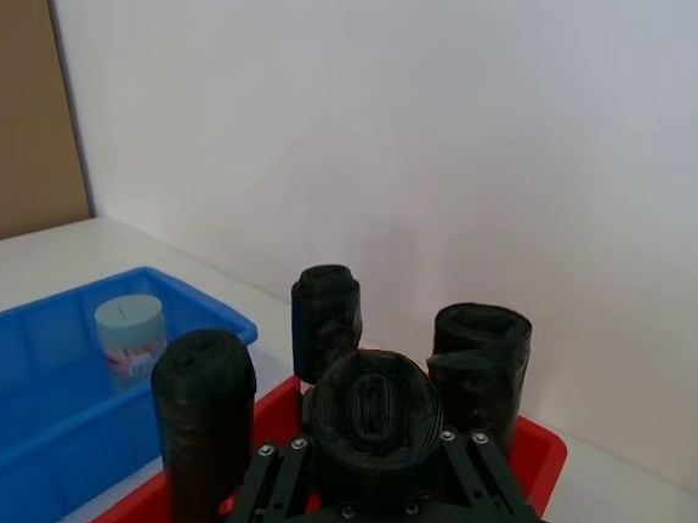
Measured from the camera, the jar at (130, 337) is 37 cm away.
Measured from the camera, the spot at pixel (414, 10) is 36 cm away.
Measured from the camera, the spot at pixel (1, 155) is 68 cm away.
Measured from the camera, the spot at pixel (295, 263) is 54 cm away.
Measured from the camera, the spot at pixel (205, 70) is 53 cm away.
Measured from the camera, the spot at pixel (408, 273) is 45 cm away.
